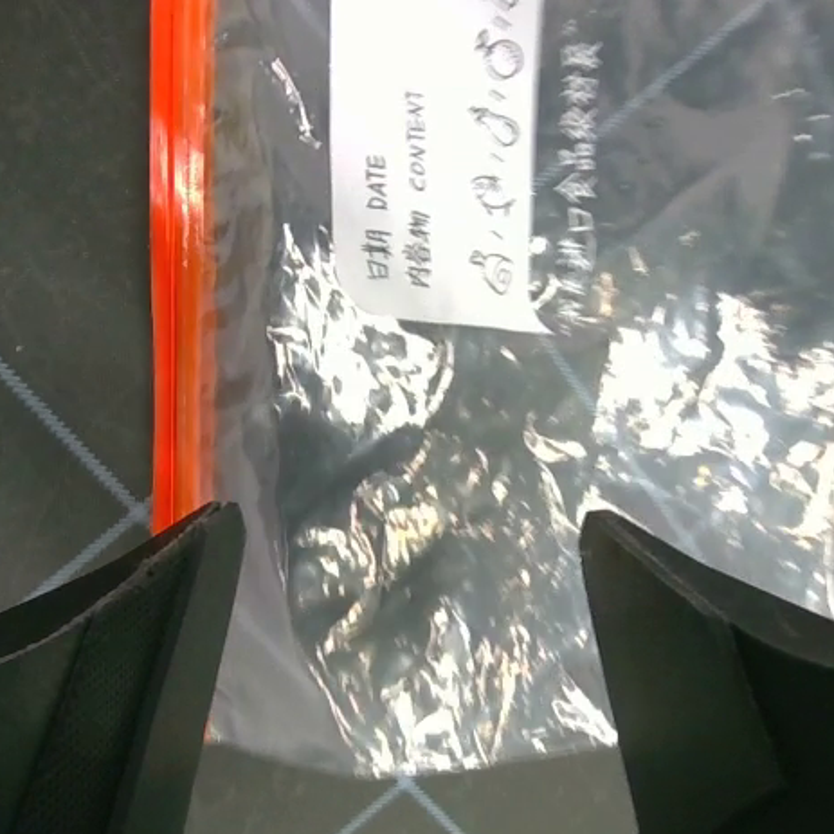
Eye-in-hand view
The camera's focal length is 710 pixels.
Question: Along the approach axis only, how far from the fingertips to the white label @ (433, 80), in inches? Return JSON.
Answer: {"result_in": 3.7}

